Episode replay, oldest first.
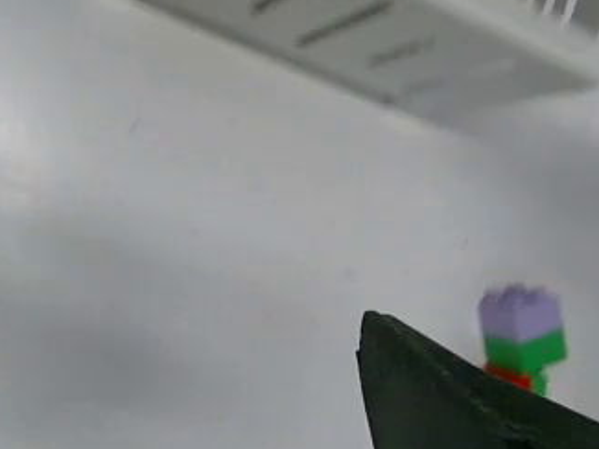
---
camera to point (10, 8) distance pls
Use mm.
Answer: 323 mm
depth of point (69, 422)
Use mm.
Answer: 344 mm
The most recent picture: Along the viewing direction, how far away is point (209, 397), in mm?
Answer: 375 mm
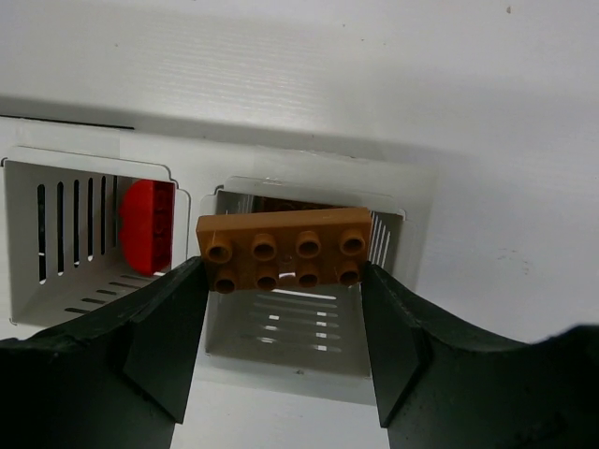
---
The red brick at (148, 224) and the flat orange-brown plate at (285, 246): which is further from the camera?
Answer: The red brick
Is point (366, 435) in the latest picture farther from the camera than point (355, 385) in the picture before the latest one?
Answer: No
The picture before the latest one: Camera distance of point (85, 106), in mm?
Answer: 340 mm
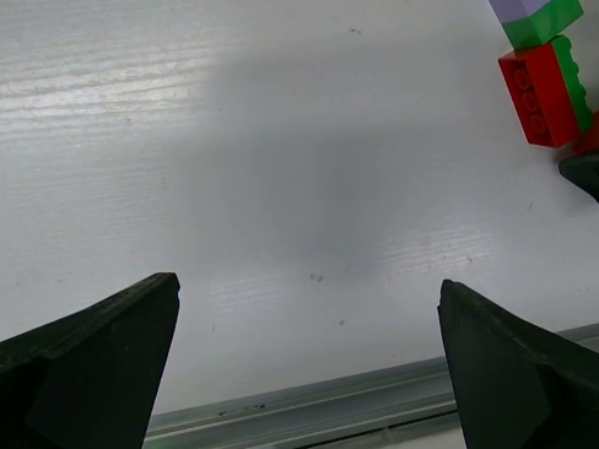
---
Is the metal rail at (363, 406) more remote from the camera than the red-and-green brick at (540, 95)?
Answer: Yes
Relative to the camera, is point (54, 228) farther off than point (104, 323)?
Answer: Yes
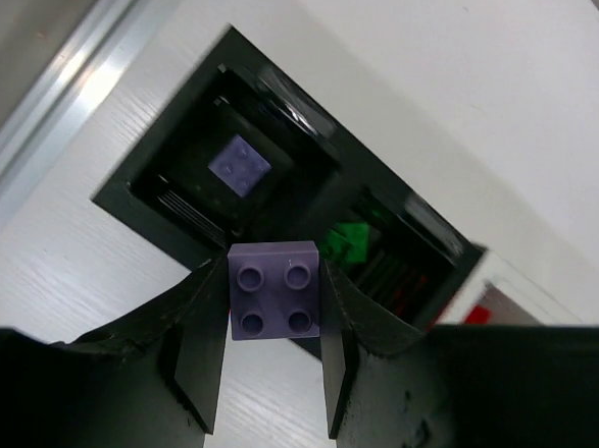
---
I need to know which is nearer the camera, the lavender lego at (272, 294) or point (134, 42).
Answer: The lavender lego at (272, 294)
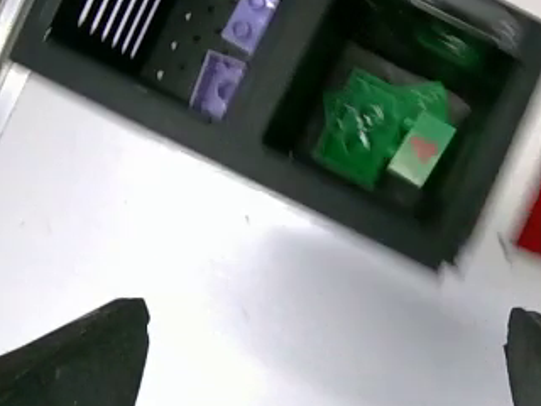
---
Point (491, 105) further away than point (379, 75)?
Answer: No
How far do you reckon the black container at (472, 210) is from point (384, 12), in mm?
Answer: 98 mm
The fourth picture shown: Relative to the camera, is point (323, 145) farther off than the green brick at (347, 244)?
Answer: No
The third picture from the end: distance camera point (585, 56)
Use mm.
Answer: 319 mm
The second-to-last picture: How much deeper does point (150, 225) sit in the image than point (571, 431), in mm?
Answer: 163 mm
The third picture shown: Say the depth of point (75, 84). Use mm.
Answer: 279 mm
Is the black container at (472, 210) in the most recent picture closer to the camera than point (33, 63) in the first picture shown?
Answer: Yes
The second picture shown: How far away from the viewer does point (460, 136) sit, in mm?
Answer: 257 mm
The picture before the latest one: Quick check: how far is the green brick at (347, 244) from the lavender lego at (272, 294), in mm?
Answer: 178 mm
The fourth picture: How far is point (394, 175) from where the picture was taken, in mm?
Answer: 215 mm
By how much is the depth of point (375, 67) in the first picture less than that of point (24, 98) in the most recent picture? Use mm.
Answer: 58 mm
